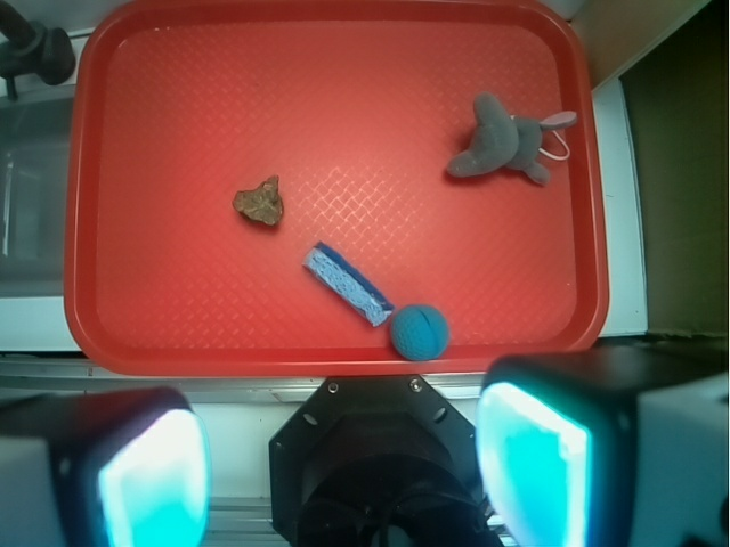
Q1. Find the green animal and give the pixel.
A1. I'd need a view that shows the green animal, and this one doesn't.

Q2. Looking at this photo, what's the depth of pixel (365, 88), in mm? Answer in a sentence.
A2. Pixel (365, 88) has a depth from the camera of 288 mm.

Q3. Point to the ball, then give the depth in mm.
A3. (419, 332), 253 mm

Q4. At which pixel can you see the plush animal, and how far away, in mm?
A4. (501, 141), 245 mm

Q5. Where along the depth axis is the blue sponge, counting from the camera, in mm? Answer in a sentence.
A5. The estimated depth of the blue sponge from the camera is 255 mm.

